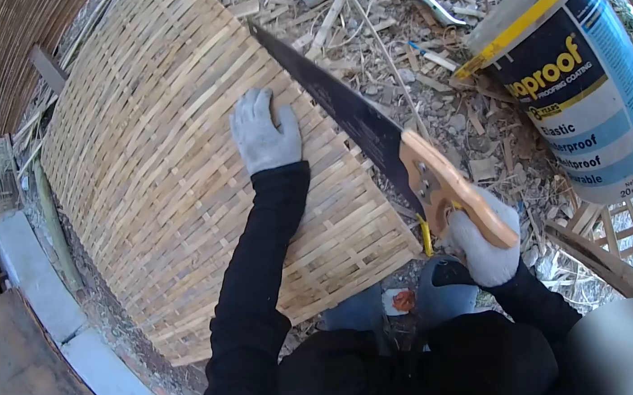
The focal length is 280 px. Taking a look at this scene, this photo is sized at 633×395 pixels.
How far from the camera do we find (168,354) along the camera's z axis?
0.755 m

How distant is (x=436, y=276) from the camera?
1.688 feet

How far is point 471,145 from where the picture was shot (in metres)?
0.472

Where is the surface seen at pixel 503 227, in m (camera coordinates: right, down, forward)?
(0.198, 0.035, 0.243)

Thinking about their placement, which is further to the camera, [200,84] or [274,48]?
[200,84]

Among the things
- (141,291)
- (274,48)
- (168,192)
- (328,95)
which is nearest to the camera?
(328,95)

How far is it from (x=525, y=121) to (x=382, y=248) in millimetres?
408

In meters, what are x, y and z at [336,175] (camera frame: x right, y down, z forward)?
(0.033, -0.037, 0.468)

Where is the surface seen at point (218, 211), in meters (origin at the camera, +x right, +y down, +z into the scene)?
(-0.197, 0.030, 0.533)

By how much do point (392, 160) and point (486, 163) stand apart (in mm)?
266

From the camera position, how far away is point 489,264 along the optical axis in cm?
25.4

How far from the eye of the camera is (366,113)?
13.06 inches

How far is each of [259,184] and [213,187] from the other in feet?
0.444

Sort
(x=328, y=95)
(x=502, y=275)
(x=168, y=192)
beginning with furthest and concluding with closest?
(x=168, y=192)
(x=328, y=95)
(x=502, y=275)

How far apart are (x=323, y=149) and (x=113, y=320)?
3.430 feet

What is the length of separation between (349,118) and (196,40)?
37.3cm

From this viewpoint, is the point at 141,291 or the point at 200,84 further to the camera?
the point at 141,291

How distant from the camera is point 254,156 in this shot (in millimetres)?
437

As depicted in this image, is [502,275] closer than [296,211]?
Yes

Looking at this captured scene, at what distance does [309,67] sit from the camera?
0.374 meters

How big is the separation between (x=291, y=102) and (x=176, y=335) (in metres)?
0.746

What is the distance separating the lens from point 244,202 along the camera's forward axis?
51.6 cm

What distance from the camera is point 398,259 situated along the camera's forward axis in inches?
19.08
